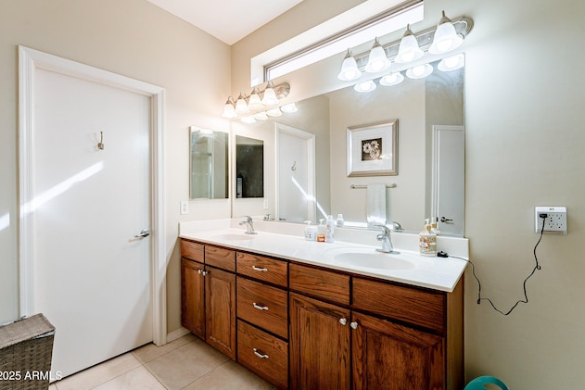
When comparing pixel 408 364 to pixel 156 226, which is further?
pixel 156 226

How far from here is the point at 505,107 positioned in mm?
1281

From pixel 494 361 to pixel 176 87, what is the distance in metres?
2.85

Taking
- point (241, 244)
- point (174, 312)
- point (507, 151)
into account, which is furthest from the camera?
point (174, 312)

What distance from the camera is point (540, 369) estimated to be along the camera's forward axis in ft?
3.92

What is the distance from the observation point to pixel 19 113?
1.47 meters

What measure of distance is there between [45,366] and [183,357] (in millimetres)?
819

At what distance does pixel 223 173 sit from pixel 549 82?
91.8 inches

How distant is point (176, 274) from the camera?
2209 millimetres

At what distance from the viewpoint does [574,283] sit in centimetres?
113

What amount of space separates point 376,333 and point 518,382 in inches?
31.6

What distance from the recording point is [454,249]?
4.57 feet

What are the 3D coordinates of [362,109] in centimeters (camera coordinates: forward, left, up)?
(177, -48, 59)

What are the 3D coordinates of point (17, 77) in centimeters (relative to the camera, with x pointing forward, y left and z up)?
(146, 157, 67)

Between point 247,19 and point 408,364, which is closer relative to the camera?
point 408,364

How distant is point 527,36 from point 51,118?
2721mm

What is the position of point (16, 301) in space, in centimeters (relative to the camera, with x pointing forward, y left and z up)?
(147, 160, -62)

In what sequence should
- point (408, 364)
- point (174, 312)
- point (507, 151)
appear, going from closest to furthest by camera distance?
point (408, 364) → point (507, 151) → point (174, 312)

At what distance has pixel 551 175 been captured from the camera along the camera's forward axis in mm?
1176

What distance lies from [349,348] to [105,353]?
71.3 inches

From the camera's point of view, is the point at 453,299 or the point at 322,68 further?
the point at 322,68

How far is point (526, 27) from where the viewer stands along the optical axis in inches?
48.6

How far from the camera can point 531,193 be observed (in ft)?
3.99
